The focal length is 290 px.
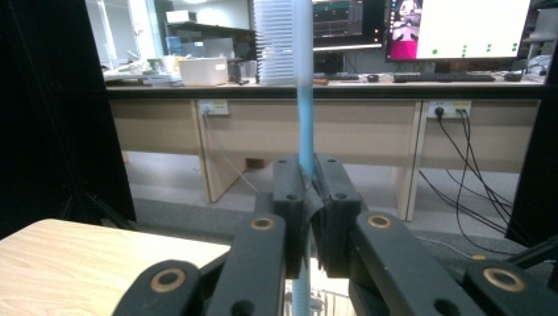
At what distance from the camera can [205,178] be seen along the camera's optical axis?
1.738m

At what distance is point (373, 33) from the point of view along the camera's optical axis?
5.114ft

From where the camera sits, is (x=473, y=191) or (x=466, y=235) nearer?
(x=466, y=235)

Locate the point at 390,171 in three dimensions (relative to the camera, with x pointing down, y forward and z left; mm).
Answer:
(105, 2130, -831)

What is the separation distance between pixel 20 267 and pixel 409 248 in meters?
0.572

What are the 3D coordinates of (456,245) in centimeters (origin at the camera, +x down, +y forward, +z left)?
(42.5, 137.4, -85.8)

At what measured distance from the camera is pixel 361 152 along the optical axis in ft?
4.790

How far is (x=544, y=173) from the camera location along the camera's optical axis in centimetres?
98.9

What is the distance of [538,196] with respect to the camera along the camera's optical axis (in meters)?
1.026

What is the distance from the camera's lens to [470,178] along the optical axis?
186.7cm

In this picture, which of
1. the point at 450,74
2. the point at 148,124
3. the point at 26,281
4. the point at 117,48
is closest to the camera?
the point at 26,281

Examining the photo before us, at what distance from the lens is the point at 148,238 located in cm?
47.6

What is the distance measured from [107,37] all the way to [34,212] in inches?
133.07

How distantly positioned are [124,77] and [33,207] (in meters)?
0.840

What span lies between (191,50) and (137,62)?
180.5cm

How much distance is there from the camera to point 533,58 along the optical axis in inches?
54.35

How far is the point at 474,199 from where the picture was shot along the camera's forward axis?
5.700 ft

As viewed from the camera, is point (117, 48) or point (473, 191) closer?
point (473, 191)

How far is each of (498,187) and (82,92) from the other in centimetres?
221.2

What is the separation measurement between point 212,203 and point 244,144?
49.0 cm

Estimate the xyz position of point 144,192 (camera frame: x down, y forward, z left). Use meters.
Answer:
(0.247, 2.009, 0.948)

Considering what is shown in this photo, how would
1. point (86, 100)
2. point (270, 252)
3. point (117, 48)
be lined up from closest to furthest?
1. point (270, 252)
2. point (86, 100)
3. point (117, 48)

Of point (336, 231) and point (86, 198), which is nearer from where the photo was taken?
point (336, 231)
